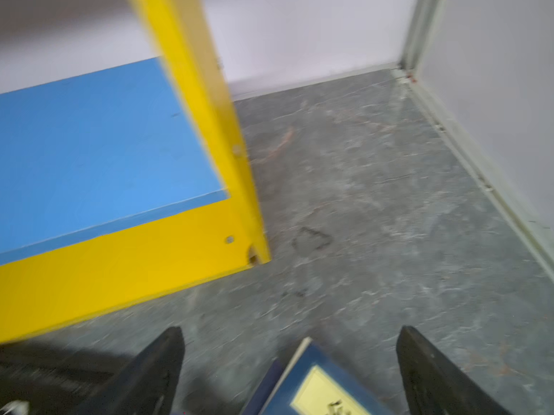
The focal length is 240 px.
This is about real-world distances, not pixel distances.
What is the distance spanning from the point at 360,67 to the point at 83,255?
0.562m

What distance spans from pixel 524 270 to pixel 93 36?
2.123 ft

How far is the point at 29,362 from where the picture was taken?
0.249m

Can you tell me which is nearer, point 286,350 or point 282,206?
point 286,350

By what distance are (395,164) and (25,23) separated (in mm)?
564

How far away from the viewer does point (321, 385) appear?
19.0cm

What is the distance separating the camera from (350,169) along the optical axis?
0.345m

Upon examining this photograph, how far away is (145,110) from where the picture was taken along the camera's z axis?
0.227m

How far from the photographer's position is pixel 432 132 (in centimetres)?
36.3

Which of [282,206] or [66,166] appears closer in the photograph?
[66,166]

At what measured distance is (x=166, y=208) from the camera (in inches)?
6.66

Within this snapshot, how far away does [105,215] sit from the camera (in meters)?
0.171

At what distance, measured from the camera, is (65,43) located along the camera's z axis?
0.386 meters

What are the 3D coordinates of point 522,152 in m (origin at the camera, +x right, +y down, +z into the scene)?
(0.345, -0.072, 0.320)

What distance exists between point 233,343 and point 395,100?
425mm

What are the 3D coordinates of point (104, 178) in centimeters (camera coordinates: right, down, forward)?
(-13.0, -2.1, 19.0)

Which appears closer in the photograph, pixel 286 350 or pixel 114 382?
pixel 114 382
